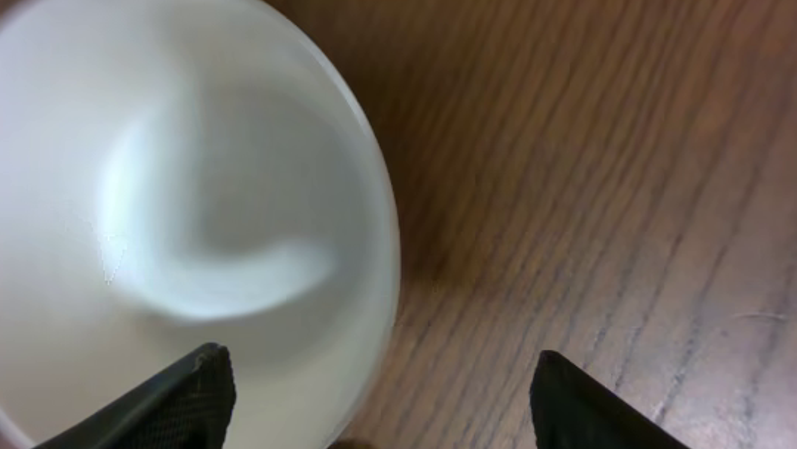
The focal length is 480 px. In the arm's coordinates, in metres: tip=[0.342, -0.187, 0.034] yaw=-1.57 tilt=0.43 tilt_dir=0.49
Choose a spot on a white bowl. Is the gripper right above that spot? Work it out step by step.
White bowl: at (155, 204)
Where the gripper would land: (409, 323)
Gap right in the picture ≈ -0.082 m
Gap up in the picture ≈ 0.034 m
Picture right, in the arm's axes = (cos(yaw), sin(yaw)) = (cos(-1.57), sin(-1.57)) = (0.001, -1.000)
Picture up, in the arm's axes = (-sin(yaw), cos(yaw)) = (1.000, 0.001)
Move = gap right × picture right + gap up × picture up = -0.082 × (0.001, -1.000) + 0.034 × (1.000, 0.001) = (0.034, 0.082) m
New position = tip + move = (0.342, -0.187) + (0.034, 0.082) = (0.376, -0.105) m
Length of the move = √(0.034² + 0.082²) = 0.089 m
Lined up (within 0.02 m)? 0.089 ≥ 0.02, so no
